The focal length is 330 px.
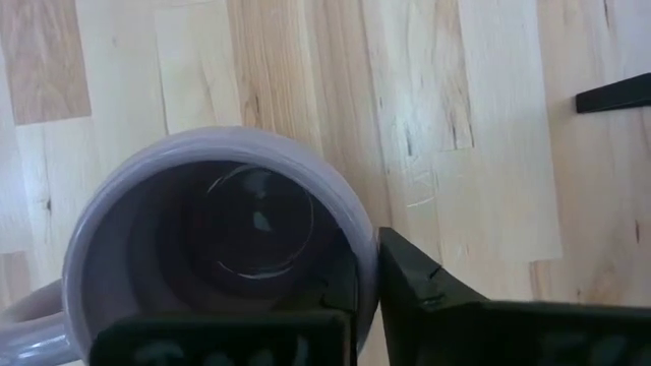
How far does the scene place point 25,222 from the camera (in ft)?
0.641

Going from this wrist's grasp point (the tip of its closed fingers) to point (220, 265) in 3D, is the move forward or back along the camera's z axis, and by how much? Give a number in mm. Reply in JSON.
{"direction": "forward", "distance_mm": 28}

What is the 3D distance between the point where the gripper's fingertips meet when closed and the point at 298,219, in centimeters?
4.1

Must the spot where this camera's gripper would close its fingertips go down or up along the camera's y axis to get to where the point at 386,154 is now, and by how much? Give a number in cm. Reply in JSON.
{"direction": "up", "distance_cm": 3.7}

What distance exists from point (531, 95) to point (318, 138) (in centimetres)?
12.5

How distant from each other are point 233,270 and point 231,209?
0.084 feet

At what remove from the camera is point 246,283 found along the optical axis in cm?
13.7

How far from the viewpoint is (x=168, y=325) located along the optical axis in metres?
0.035

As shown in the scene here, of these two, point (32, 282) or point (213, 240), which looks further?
point (32, 282)

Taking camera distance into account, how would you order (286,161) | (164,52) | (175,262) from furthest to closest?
(164,52) → (175,262) → (286,161)

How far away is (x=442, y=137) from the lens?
0.623ft

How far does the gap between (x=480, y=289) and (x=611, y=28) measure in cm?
16.6

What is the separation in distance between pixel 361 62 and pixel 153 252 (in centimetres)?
14.4

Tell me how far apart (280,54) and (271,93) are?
0.90 inches

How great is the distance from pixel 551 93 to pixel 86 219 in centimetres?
22.5

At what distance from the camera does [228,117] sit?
192 millimetres

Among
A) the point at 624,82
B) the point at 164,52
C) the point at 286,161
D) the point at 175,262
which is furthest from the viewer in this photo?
the point at 164,52

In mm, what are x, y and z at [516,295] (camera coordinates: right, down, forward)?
(111, 65, 193)

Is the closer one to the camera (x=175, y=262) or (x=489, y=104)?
(x=175, y=262)

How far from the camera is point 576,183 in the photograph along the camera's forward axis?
0.622 feet

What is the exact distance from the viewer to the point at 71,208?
0.639 feet

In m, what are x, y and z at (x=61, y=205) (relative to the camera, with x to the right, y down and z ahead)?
(-0.158, 0.012, 0.195)

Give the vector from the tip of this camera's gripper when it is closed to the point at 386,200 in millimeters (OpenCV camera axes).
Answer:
(24, -10, 83)

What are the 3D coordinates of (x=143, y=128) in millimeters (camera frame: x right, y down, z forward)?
(-107, -33, 193)

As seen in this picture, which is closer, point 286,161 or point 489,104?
point 286,161

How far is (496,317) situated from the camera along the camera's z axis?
0.130ft

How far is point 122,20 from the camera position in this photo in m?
0.191
